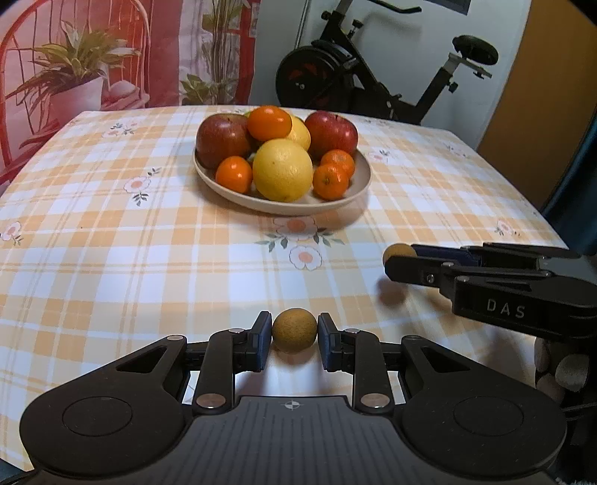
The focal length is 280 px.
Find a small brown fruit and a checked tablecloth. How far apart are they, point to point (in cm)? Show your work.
Small brown fruit: at (294, 329), depth ≈ 14.4 cm
Checked tablecloth: at (111, 261), depth ≈ 19.2 cm
Offset across the image ≈ 15.1 cm
Depth offset = 19.2 - 14.4 = 4.8 cm
Distance = √(offset across the image² + depth offset²) = √(15.1² + 4.8²) = 15.8 cm
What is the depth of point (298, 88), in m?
1.298
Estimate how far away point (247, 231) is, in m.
0.236
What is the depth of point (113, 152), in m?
0.300
